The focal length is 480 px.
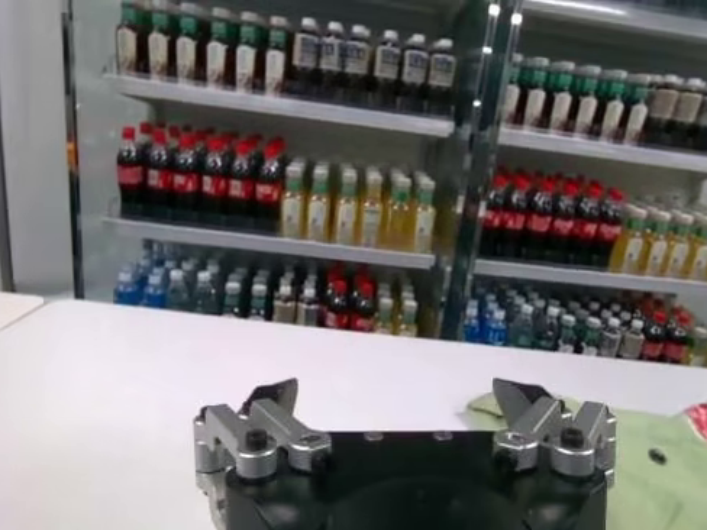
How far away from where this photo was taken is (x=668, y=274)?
1.373 m

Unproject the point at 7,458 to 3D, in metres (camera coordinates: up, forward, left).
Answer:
(-0.146, 0.366, 0.262)

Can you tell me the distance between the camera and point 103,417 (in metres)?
0.418

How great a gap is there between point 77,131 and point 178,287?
45.4 cm

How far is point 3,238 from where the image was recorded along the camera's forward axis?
75.72 inches

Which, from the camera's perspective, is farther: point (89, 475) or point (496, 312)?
point (496, 312)

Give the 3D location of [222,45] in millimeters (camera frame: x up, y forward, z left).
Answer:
(552, 1208, 329)

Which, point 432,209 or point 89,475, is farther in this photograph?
point 432,209

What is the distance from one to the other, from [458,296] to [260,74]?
780 mm

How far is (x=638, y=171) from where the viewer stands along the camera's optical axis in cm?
160.5

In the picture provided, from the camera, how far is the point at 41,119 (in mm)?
1810

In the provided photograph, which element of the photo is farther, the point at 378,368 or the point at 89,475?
the point at 378,368

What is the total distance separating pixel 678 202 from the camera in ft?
5.279

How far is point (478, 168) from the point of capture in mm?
1174

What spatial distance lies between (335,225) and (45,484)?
101.5cm

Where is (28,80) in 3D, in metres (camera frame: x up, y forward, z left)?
(0.673, 1.769, 1.186)

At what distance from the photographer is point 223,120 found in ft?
4.912

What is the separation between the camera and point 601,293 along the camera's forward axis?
1.589 m

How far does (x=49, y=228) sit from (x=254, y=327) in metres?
1.736

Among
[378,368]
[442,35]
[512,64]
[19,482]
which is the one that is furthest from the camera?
[442,35]

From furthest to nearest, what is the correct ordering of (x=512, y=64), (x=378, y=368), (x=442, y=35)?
(x=442, y=35)
(x=512, y=64)
(x=378, y=368)

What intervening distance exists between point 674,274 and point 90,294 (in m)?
1.672

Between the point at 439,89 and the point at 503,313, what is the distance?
2.170ft
